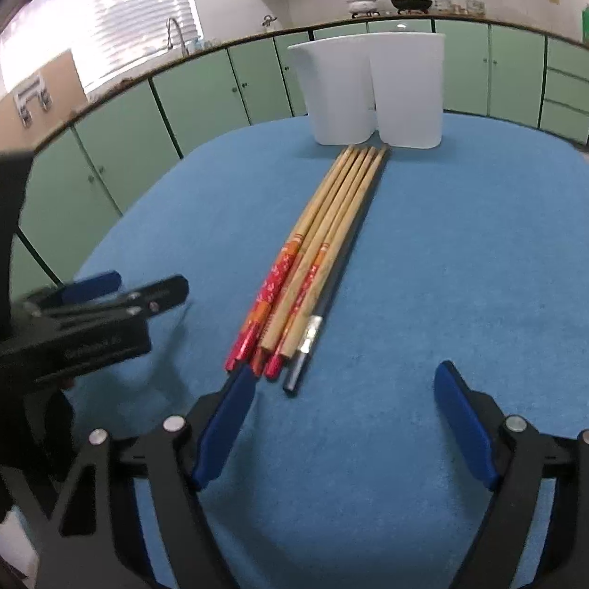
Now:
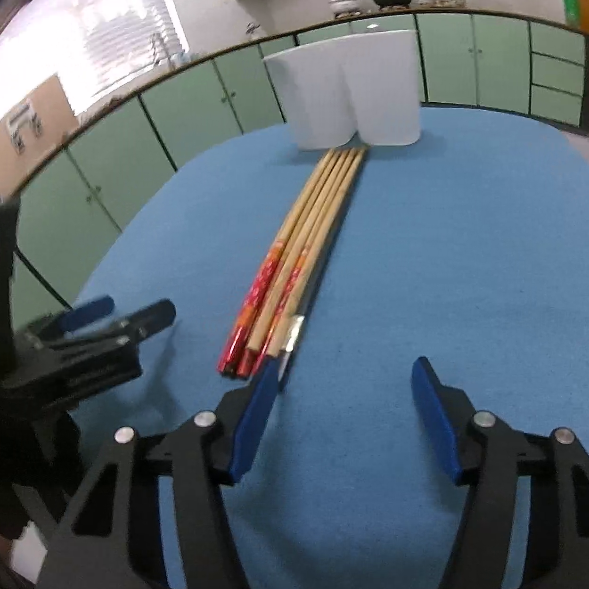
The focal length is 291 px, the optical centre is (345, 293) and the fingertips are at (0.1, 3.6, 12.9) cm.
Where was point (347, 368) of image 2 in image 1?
[367, 373]
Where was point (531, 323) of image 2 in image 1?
[550, 337]
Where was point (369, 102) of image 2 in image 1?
[393, 102]
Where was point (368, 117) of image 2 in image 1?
[390, 116]
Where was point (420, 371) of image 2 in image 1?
[445, 376]
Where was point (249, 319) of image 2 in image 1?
[262, 315]
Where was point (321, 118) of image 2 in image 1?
[341, 113]
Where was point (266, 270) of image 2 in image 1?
[283, 265]
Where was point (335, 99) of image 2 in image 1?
[358, 95]
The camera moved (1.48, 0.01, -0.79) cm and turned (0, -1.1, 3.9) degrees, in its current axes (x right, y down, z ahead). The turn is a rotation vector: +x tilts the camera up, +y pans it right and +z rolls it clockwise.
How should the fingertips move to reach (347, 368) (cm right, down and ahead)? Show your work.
Match in image 1: (367, 373)
Lens distortion: small
Corrected for the turn = (367, 373) rotated by (0, 1.1, -3.9) degrees = (378, 371)
Disparity in x = 378 - 347 = 31 px
Pixels from centre = 378 - 345 = 33 px
Depth = (focal length · move right - pixels from centre · move ahead) / disparity = (291 · 1.48 - 33 · (-0.79)) / 31 = (430.68 - (-26.07)) / 31 = 456.75 / 31 = 14.7 cm
Right of the camera = (x - centre x) · depth / focal length = (347 - 345) · 14.7 / 291 = 0.1 cm
Down from the camera = (y - centre y) · depth / focal length = (368 - 293) · 14.7 / 291 = 3.8 cm
Offset = (right, down, depth) - fingertips = (0.1, 3.8, 14.7) - (0.1, 3.6, 12.9) = (0.0, 0.2, 1.8) cm
Would closing now pinch that exact spot? no
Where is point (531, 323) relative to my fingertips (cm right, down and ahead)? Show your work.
Match in image 1: (550, 337)
Lens distortion: too large to triangulate
Estimated depth ≈ 13.2 cm
Right of the camera ≈ 9.9 cm
Down from the camera ≈ 1.6 cm
Offset = (right, down, depth) - fingertips = (9.9, 1.6, 13.2) - (0.1, 3.6, 12.9) = (9.8, -2.0, 0.3) cm
Would closing now pinch that exact spot? no
